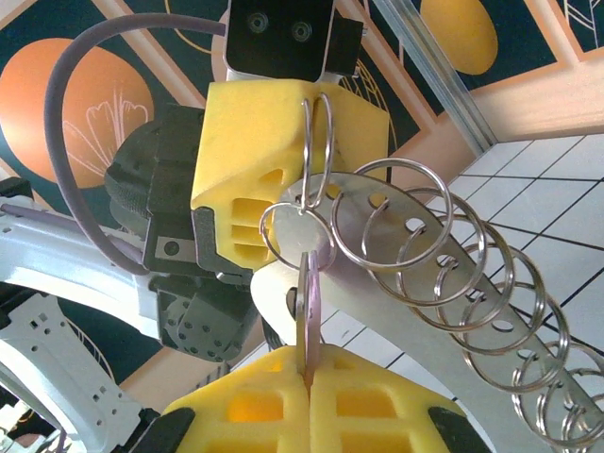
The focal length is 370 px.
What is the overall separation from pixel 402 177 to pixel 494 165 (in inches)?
6.91

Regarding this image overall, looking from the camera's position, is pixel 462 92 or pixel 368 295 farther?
pixel 462 92

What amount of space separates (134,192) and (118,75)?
57.3 centimetres

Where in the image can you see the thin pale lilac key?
(313, 300)

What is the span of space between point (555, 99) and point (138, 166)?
0.64m

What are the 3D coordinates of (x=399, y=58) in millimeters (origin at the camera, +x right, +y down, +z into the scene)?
(197, -347, 746)

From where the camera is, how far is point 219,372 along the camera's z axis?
0.77 meters

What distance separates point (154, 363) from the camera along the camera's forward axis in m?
0.77

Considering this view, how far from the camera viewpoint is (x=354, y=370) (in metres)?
0.08

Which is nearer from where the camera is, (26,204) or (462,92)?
(26,204)

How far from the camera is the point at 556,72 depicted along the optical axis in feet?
1.79

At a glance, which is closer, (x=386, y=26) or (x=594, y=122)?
(x=594, y=122)

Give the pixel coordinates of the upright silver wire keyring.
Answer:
(306, 151)

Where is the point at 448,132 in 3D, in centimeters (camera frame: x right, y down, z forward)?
(31.1, -20.7, 78.5)

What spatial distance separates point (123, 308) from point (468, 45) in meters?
0.69

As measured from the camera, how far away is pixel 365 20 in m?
0.72

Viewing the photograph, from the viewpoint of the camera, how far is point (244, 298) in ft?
0.83

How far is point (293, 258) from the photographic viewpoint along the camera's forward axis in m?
0.12

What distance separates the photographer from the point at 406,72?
754mm
